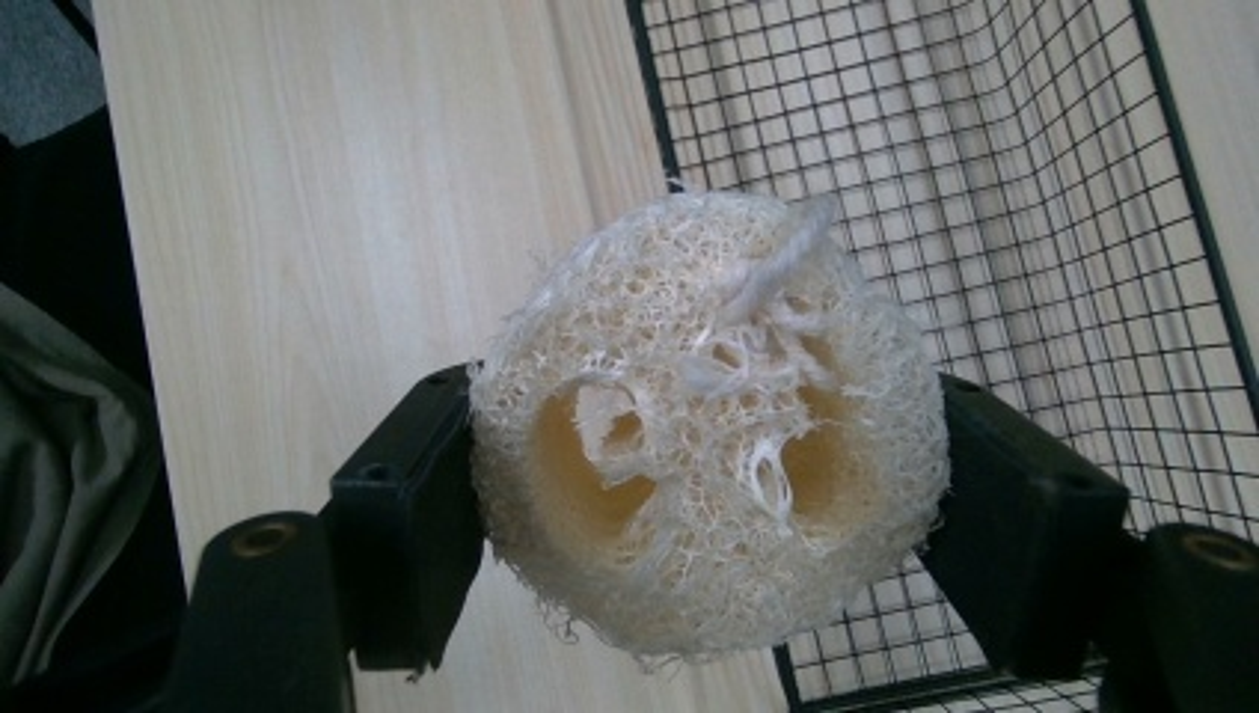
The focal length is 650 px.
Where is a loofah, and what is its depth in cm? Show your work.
Pixel: (711, 456)
Edges: (505, 560), (898, 310)
Size in the image = sqrt((898 - 505)^2 + (560 - 310)^2) = 466 px
True size ≈ 5.4 cm
Distance from the camera = focal length * true size / size in the image = 650 * 5.4 / 466 = 7.5 cm
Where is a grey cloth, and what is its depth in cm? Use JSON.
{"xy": [81, 453], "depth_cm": 37.1}
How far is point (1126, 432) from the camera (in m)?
0.249
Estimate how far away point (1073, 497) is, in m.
0.062
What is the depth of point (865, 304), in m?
0.066
